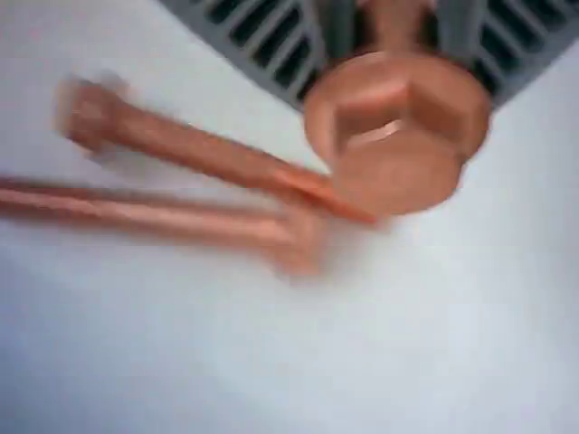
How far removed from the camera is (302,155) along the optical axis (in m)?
0.199

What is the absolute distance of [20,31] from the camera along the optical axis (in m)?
0.183

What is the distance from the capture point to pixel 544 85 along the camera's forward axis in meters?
0.182

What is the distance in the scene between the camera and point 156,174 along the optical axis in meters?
0.205

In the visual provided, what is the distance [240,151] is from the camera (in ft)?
0.646

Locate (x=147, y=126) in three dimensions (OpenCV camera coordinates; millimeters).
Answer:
(-62, -40, 191)

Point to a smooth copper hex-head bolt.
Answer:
[398, 136]

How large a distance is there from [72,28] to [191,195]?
9.0cm

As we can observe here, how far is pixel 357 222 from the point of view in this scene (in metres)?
0.212

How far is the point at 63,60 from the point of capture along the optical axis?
0.614 feet

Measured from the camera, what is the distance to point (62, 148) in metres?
0.203

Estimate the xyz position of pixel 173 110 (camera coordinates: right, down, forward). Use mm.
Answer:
(-50, -47, 194)

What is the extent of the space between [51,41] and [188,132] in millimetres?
72

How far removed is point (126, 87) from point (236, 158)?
0.196 ft
